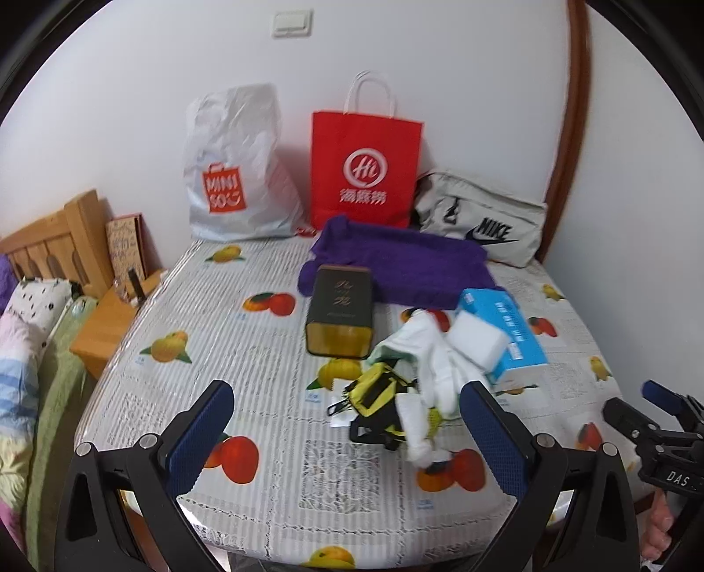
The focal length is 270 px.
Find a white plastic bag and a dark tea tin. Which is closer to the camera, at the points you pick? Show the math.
White plastic bag: pixel (233, 176), depth ≈ 41.7 cm
Dark tea tin: pixel (339, 308), depth ≈ 32.1 cm
Compare the depths: 32.1 < 41.7
Answer: dark tea tin
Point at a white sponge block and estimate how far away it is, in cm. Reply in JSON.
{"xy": [478, 339], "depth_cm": 30.6}
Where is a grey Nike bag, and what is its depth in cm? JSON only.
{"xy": [480, 220], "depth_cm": 53.4}
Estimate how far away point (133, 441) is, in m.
0.209
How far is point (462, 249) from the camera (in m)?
0.556
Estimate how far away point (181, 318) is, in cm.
36.4
